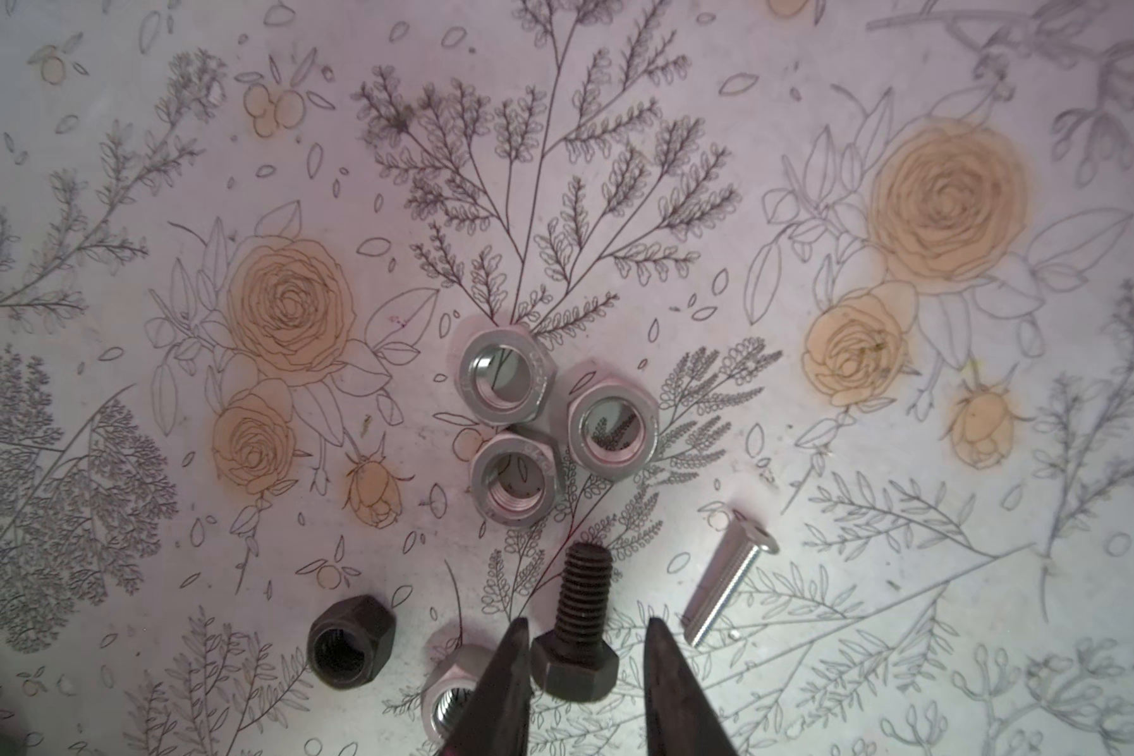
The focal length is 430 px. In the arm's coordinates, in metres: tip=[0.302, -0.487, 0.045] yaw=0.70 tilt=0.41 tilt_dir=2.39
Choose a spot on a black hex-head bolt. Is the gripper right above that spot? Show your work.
Black hex-head bolt: at (584, 590)
Spot straight below the gripper: (597, 592)
Gap right in the image: about -0.004 m
Gap up in the image: about 0.000 m
Image right, in the arm's axes = (cos(yaw), sin(yaw)) = (cos(0.70), sin(0.70)) = (0.765, 0.644)
Image up, in the arm's axes = (-sin(yaw), cos(yaw)) = (-0.644, 0.765)
Move = gap right * image right + gap up * image up = -0.004 * (0.765, 0.644) + 0.000 * (-0.644, 0.765) = (-0.003, -0.003) m
Target = tip + move = (0.302, -0.487) + (-0.003, -0.003) = (0.299, -0.490) m
Length of the move = sqrt((-0.003)^2 + (-0.003)^2) = 0.004 m
Lined up (within 0.02 m)? 0.004 < 0.02, so yes
